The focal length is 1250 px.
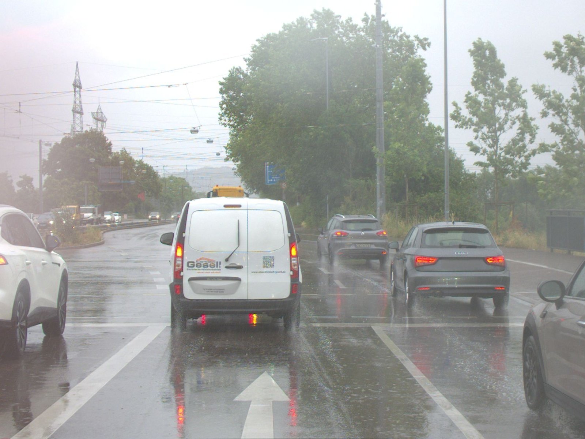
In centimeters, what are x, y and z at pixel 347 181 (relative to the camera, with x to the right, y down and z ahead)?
(341, -232, 7715)

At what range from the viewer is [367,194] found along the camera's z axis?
75876mm

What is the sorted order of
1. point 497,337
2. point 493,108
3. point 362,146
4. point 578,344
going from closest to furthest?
1. point 578,344
2. point 497,337
3. point 493,108
4. point 362,146

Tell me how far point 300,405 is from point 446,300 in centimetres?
452

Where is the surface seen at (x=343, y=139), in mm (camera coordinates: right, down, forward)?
(3065, -4779, 75248)

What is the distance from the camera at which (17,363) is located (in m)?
12.7

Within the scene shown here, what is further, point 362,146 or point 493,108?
point 362,146

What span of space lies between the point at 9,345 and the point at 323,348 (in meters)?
3.73

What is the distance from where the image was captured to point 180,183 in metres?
15.9

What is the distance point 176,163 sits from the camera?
633 inches

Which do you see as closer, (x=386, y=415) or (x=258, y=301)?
(x=386, y=415)

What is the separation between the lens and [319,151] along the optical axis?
7709 cm

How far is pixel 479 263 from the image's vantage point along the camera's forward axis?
1977 centimetres

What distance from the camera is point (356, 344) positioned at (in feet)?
49.0

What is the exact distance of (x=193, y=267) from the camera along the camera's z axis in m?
16.1

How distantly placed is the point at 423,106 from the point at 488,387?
41.9 meters

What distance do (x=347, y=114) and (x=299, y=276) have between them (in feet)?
200

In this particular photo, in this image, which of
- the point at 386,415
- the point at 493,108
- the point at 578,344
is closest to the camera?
the point at 578,344

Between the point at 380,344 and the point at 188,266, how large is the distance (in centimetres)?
268

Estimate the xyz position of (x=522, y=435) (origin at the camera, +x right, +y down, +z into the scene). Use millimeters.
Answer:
(1620, 1512, 8838)

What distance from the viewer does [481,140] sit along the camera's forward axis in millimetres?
49521

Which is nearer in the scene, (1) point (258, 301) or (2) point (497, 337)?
(1) point (258, 301)

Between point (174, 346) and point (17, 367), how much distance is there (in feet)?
11.3
